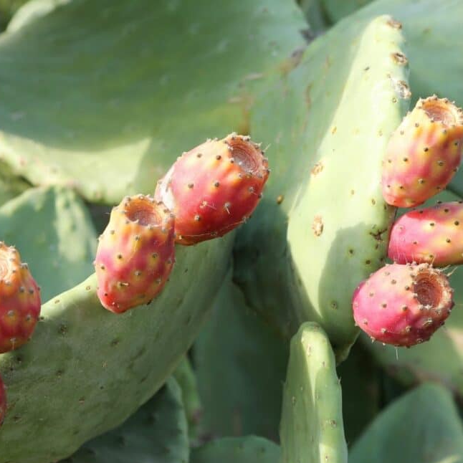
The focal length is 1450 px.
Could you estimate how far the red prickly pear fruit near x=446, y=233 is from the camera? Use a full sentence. Relative to the camera, the red prickly pear fruit near x=446, y=233 sits at a depth of 854 mm.
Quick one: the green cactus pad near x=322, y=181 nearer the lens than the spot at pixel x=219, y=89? Yep
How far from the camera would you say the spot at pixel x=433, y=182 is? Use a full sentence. The spot at pixel x=433, y=182 lies at roughly 850 mm from the camera.
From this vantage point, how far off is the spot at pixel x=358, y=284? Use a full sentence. The spot at pixel x=358, y=284 lies at roughly 890 mm from the camera.
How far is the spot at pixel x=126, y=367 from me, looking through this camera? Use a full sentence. The spot at pixel x=126, y=367 lies at roughly 924 mm from the camera.
